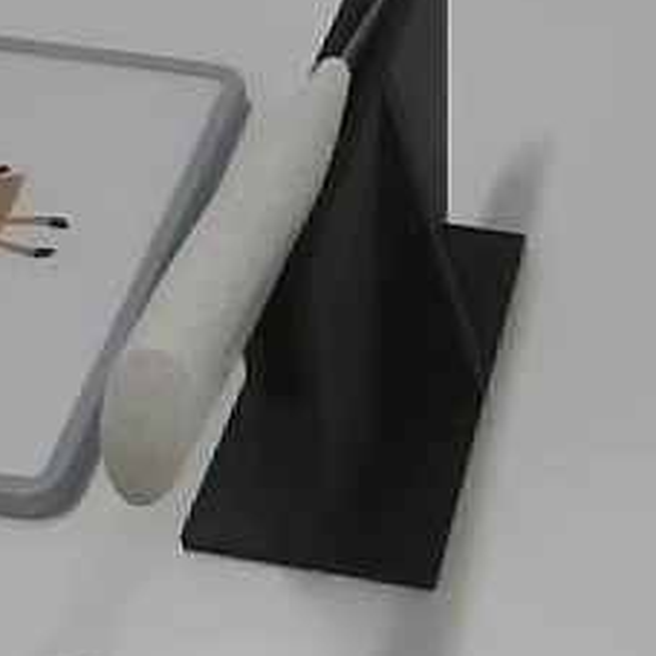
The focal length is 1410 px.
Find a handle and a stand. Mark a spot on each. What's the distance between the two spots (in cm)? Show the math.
Handle: at (215, 275), depth ≈ 28.6 cm
Stand: at (368, 394), depth ≈ 41.8 cm
Offset across the image ≈ 2.4 cm
Depth offset = 41.8 - 28.6 = 13.2 cm
Total distance = sqrt(offset across the image^2 + depth offset^2) = sqrt(2.4^2 + 13.2^2) = 13.4 cm
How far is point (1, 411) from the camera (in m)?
0.450
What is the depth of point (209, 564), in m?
0.420
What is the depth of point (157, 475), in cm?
27.8
